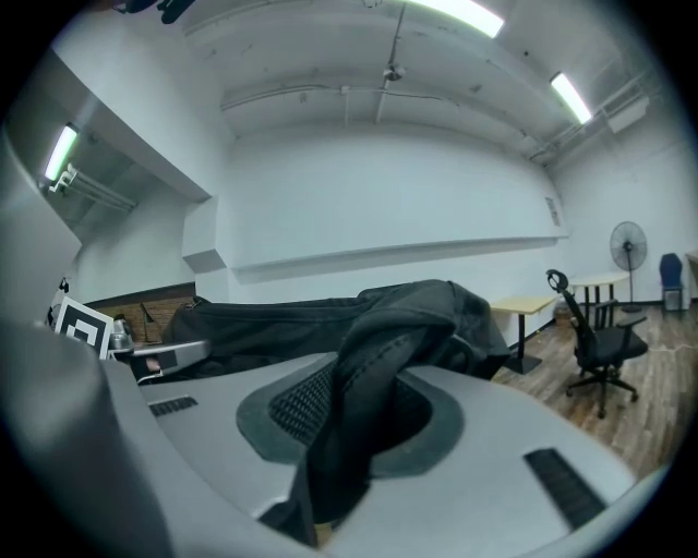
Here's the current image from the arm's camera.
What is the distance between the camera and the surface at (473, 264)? around 1.54m
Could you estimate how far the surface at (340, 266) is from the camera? around 1.44m
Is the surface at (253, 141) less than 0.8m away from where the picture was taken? no
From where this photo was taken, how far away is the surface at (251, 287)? around 1.37m
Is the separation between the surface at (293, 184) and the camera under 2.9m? yes
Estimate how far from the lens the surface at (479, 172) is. around 1.52m
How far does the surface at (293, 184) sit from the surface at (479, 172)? around 2.17m
